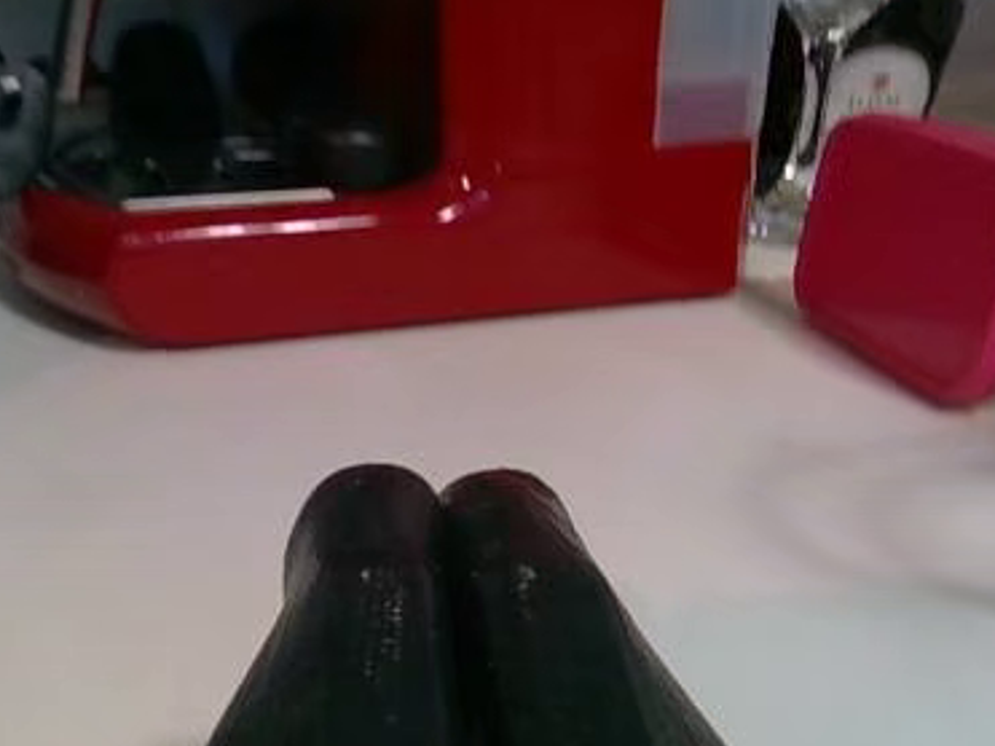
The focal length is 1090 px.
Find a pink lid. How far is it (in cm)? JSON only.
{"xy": [931, 229], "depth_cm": 27.8}
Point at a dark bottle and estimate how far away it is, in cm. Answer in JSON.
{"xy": [889, 71], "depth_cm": 45.0}
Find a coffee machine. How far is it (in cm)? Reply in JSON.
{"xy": [494, 108], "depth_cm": 32.4}
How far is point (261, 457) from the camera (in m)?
0.26
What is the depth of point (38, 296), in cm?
35.2
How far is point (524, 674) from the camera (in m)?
0.07
